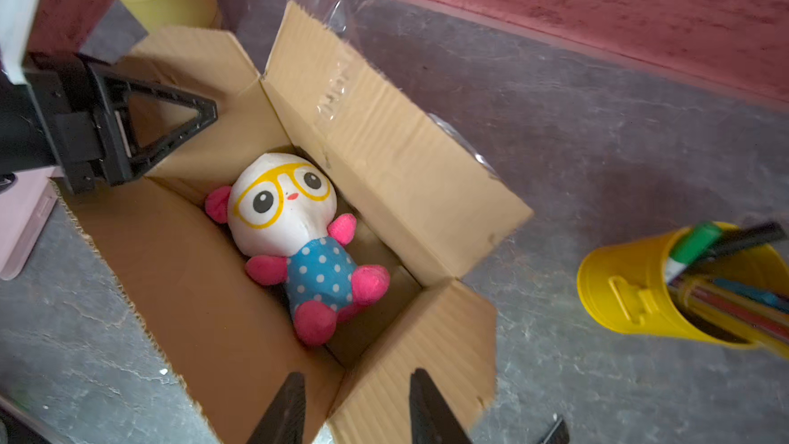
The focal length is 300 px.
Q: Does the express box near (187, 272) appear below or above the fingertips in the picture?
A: Above.
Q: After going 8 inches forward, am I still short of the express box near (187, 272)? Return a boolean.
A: False
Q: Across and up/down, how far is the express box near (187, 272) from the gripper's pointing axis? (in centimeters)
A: Left by 12.3 centimeters; down by 5.2 centimeters.
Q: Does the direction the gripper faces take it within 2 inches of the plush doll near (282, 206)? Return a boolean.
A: False
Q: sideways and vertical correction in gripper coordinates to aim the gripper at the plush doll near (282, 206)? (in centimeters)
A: Left by 6.7 centimeters; down by 4.2 centimeters.
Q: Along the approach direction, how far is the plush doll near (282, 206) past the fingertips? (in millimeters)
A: 216 millimeters.
